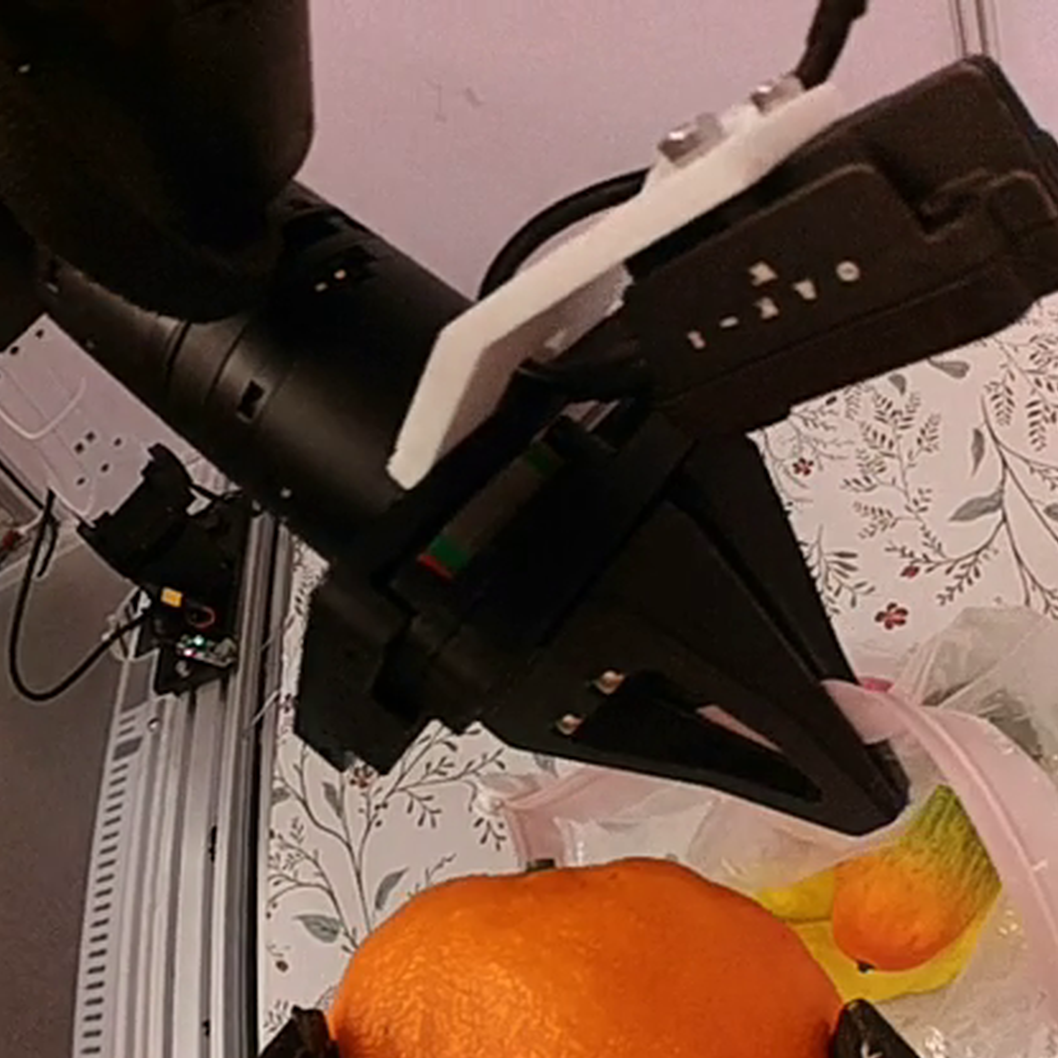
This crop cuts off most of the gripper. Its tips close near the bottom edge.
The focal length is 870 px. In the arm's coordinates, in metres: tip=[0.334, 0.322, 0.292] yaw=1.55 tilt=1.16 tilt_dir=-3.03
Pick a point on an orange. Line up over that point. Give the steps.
Orange: pixel (577, 1046)
Going straight down, the gripper lands at: (583, 1050)
Gap right in the picture ~ 0.006 m
Gap up in the picture ~ -0.004 m
Picture right, in the arm's axes = (cos(yaw), sin(yaw)) = (cos(1.55), sin(1.55)) = (0.021, 1.000)
Picture up, in the arm's axes = (-sin(yaw), cos(yaw)) = (-1.000, 0.021)
Move = gap right * picture right + gap up * picture up = 0.006 * (0.021, 1.000) + (-0.004) * (-1.000, 0.021) = (0.004, 0.006) m
Target = tip + move = (0.334, 0.322) + (0.004, 0.006) = (0.338, 0.328) m
Length of the move = sqrt(0.004**2 + 0.006**2) = 0.007 m
Lined up before moving (within 0.02 m)? 0.007 < 0.02, so yes
